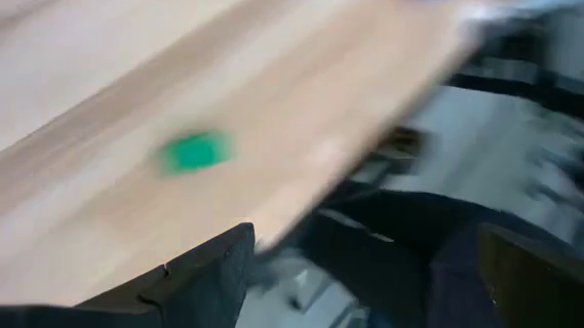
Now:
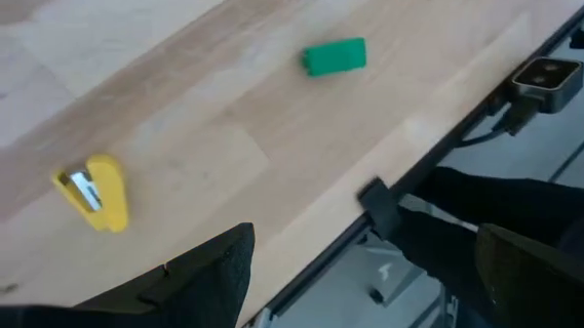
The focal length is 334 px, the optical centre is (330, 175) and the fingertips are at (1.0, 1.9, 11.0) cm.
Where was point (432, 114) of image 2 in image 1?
[304, 181]
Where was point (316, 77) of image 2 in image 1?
[178, 171]
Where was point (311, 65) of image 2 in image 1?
[172, 160]
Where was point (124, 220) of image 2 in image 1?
out of view
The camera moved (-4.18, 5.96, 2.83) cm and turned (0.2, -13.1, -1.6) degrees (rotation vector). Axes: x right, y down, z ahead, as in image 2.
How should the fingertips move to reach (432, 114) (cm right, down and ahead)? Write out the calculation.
Same point in image 1: (304, 181)
Lens distortion: small
With the camera's turn undone = (304, 181) rotated by (-0.2, 13.1, 1.6) degrees = (381, 183)
Shift in y = 183 − 114 = 69 px
Pixels from centre = 183 − 175 = 8 px
Depth = (focal length × move down − pixels from centre × move ahead) ÷ shift = (334 × 5.96 − 8 × 2.83) ÷ 69 = (1990.64 − 22.64) ÷ 69 = 1968 ÷ 69 = 28.5 cm
Right of the camera = (x − centre x) × depth ÷ focal length = (432 − 330) × 28.5 ÷ 334 = 8.7 cm
Down from the camera = (y − centre y) × depth ÷ focal length = (114 − 175) × 28.5 ÷ 334 = -5.2 cm
Offset = (right, down, depth) − fingertips = (8.7, -5.2, 28.5) − (1.0, 1.9, 11.0) = (7.7, -7.1, 17.5) cm
Between the fingers? no
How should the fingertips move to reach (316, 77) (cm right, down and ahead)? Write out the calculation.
Same point in image 1: (178, 171)
Lens distortion: small
With the camera's turn undone = (178, 171) rotated by (-0.2, 13.1, 1.6) degrees = (263, 169)
Shift in y = 169 − 77 = 92 px
Pixels from centre = 169 − 175 = -6 px
Depth = (focal length × move down − pixels from centre × move ahead) ÷ shift = (334 × 5.96 − (-6) × 2.83) ÷ 92 = (1990.64 − (-16.98)) ÷ 92 = 2007.62 ÷ 92 = 21.8 cm
Right of the camera = (x − centre x) × depth ÷ focal length = (316 − 330) × 21.8 ÷ 334 = -0.9 cm
Down from the camera = (y − centre y) × depth ÷ focal length = (77 − 175) × 21.8 ÷ 334 = -6.4 cm
Offset = (right, down, depth) − fingertips = (-0.9, -6.4, 21.8) − (1.0, 1.9, 11.0) = (-1.9, -8.3, 10.8) cm
Between the fingers? no
